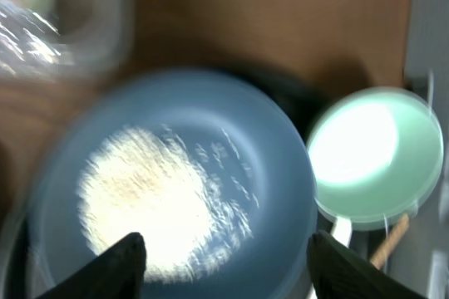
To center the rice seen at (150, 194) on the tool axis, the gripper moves 6.2 centimeters to the left and 5.7 centimeters down.
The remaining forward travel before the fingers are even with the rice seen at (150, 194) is 11.1 centimeters.
